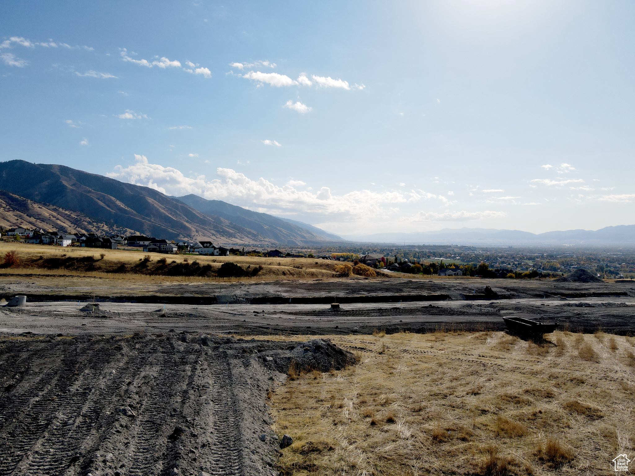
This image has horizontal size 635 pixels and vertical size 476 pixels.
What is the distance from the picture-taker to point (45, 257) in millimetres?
51438

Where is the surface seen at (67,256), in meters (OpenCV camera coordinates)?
(-43.27, 3.19, 52.19)

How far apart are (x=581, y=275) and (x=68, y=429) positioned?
7780cm

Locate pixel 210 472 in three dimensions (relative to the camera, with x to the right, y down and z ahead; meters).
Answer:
(-2.16, 4.76, 6.12)

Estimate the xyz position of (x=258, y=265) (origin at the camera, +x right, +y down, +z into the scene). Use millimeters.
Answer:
(-12234, 5649, 62875)

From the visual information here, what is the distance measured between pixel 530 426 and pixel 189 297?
101 feet

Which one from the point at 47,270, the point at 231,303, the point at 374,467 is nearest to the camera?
the point at 374,467

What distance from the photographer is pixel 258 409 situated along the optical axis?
893cm

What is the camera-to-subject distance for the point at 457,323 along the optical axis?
24375 millimetres

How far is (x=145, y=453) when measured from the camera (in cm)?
651

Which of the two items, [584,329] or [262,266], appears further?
[262,266]

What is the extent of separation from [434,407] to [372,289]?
112 feet

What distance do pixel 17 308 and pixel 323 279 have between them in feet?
131

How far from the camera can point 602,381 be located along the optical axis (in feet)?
38.0

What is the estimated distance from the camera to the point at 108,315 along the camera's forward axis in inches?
892

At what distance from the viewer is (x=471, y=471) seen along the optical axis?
6.37 meters

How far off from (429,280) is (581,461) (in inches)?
2098

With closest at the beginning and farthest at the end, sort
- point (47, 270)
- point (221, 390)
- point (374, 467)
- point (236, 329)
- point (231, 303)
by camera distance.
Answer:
point (374, 467) < point (221, 390) < point (236, 329) < point (231, 303) < point (47, 270)

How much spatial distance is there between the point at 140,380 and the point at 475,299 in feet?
129

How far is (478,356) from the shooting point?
15195 mm

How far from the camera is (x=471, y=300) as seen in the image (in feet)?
128

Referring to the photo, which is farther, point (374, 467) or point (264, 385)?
point (264, 385)

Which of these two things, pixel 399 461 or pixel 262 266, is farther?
pixel 262 266
